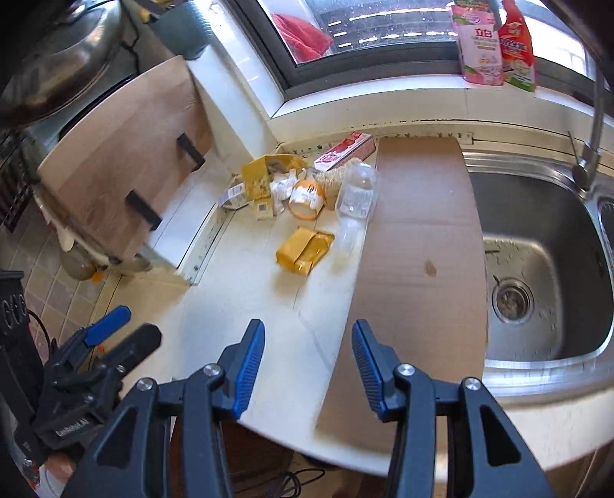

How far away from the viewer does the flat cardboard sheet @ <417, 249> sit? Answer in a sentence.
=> From the viewpoint of this photo, the flat cardboard sheet @ <417, 249> is 10.8 in away.
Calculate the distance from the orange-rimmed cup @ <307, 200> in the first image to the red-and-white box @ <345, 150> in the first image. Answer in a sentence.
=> The 3D distance between the orange-rimmed cup @ <307, 200> in the first image and the red-and-white box @ <345, 150> in the first image comes to 5.6 in.
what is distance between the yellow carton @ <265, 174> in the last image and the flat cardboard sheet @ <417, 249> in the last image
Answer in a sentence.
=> Measured point to point, the yellow carton @ <265, 174> in the last image and the flat cardboard sheet @ <417, 249> in the last image are 11.3 in apart.
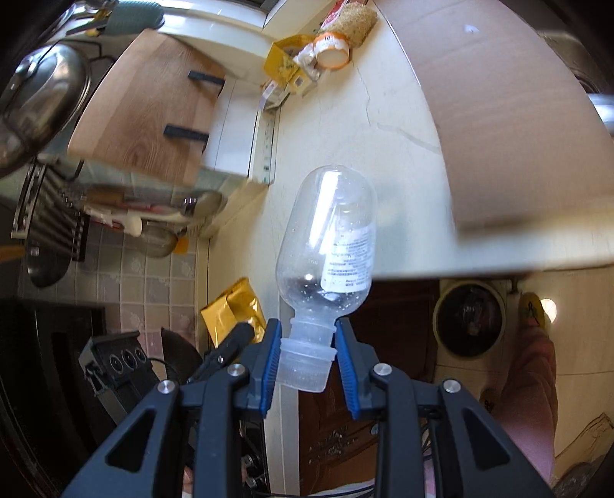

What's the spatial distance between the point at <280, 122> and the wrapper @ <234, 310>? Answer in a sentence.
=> The direct distance between the point at <280, 122> and the wrapper @ <234, 310> works out to 16.2 in.
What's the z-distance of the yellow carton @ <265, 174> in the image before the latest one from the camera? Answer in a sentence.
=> Relative to the camera, the yellow carton @ <265, 174> in the image before the latest one sits at a depth of 15.8 in.
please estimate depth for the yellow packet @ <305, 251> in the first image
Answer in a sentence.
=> The yellow packet @ <305, 251> in the first image is at a depth of 13.1 in.
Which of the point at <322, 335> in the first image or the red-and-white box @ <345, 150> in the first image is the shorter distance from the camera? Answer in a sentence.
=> Between the point at <322, 335> in the first image and the red-and-white box @ <345, 150> in the first image, the one that comes first in depth is the point at <322, 335> in the first image.
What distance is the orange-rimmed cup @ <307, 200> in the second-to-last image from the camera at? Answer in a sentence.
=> From where the picture was taken, the orange-rimmed cup @ <307, 200> in the second-to-last image is about 14.0 in away.
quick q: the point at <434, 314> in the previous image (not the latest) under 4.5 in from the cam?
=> No.
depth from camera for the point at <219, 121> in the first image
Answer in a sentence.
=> The camera is separated from the point at <219, 121> in the first image by 15.4 in.
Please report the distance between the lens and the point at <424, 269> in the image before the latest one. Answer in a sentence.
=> The camera sees the point at <424, 269> in the image before the latest one at a depth of 10.2 in.
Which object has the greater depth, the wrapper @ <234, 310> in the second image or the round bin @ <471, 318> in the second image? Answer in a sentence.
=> Of the wrapper @ <234, 310> in the second image and the round bin @ <471, 318> in the second image, the one with the larger depth is the round bin.
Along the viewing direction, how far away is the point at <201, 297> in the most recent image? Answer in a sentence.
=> From where the picture was taken, the point at <201, 297> in the most recent image is about 32.2 in away.
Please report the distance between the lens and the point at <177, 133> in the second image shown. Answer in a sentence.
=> Measured from the camera, the point at <177, 133> in the second image shown is 11.4 in away.
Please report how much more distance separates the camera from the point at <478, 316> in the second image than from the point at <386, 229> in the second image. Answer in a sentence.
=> The depth of the point at <478, 316> in the second image minus the depth of the point at <386, 229> in the second image comes out to 17.5 in.
